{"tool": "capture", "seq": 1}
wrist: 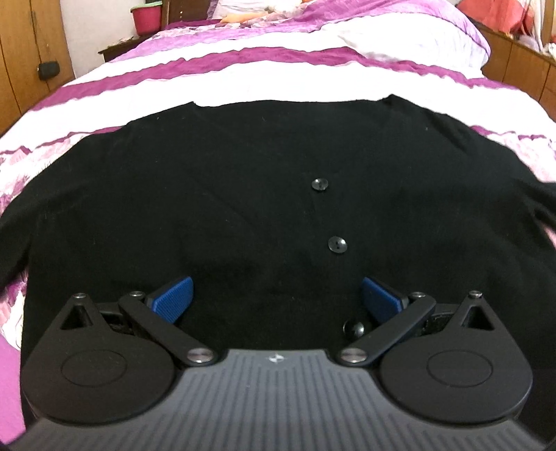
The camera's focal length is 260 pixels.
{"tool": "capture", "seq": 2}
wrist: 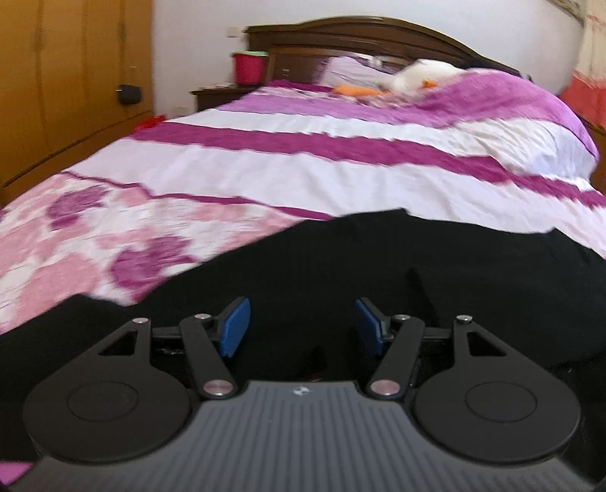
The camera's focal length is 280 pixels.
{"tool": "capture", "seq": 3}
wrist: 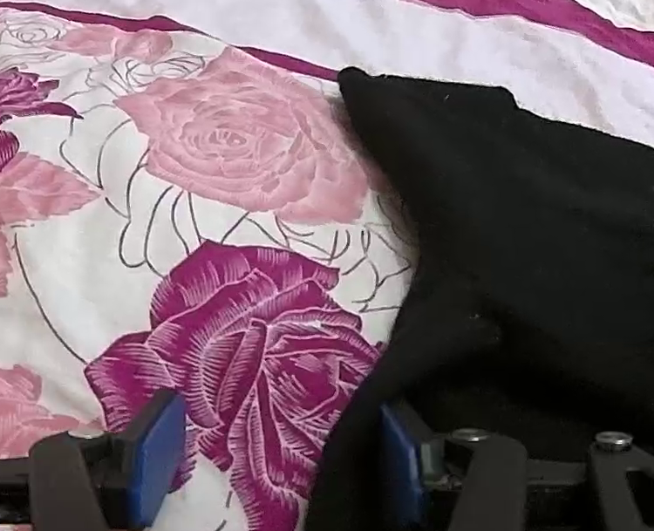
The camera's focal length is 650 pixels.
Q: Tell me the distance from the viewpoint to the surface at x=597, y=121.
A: 14.9 inches.
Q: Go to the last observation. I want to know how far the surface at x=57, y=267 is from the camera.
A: 7.2 inches.
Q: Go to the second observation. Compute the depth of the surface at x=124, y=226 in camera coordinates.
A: 10.9 inches.
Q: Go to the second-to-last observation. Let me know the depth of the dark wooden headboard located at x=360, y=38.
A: 63.7 inches.
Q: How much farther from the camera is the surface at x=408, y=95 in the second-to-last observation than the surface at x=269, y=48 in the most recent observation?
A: 31.3 inches.
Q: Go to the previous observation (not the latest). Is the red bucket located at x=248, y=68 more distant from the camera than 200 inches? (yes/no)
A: No.
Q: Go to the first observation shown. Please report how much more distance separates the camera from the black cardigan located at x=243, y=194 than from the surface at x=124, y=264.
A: 1.4 inches.
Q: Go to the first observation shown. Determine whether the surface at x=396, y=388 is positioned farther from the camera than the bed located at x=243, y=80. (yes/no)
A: No.
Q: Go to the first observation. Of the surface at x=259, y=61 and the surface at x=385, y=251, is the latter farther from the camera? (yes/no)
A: No.
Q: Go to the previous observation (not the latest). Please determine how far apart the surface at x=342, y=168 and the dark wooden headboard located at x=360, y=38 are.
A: 70.9 inches.
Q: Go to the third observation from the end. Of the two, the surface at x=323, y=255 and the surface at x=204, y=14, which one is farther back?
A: The surface at x=204, y=14.
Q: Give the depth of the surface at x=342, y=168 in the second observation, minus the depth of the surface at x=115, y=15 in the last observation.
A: 3.4 inches.
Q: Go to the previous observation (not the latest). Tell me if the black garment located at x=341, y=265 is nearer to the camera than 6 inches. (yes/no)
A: No.
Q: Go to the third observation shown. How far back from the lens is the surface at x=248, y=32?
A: 14.2 inches.
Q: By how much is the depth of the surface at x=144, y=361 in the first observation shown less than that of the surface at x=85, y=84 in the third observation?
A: 8.5 inches.
